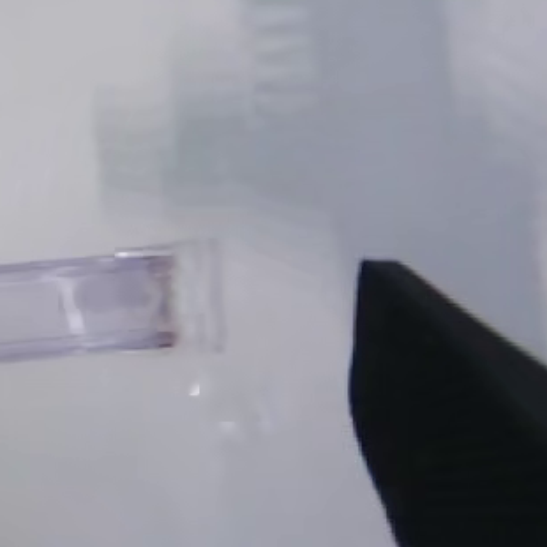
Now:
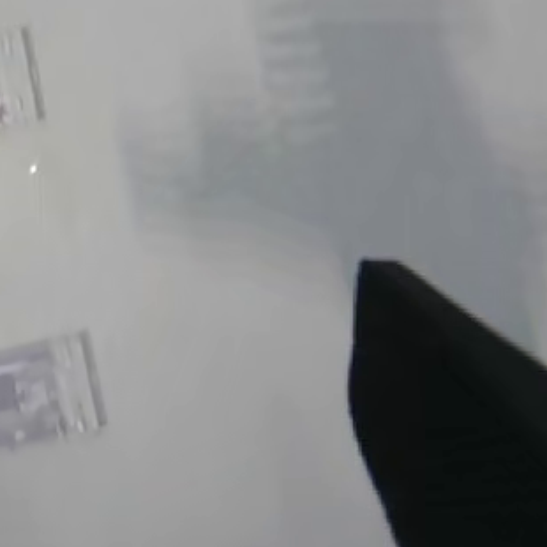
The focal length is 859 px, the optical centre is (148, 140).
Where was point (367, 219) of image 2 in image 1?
out of view
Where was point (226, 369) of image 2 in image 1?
out of view
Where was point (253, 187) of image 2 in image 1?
hidden
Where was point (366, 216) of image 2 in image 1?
out of view
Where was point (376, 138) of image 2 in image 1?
out of view
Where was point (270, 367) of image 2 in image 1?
out of view
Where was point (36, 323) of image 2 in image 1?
out of view
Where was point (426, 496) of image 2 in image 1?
on the gripper
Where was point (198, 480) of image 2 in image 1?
out of view
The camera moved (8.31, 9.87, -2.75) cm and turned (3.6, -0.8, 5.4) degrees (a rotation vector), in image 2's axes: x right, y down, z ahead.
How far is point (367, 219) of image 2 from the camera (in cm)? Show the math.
In image 1: out of view, so can't triangulate
Estimated depth ≈ 33.8 cm
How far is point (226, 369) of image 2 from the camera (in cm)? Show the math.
In image 1: out of view, so can't triangulate
Estimated depth ≈ 33.9 cm
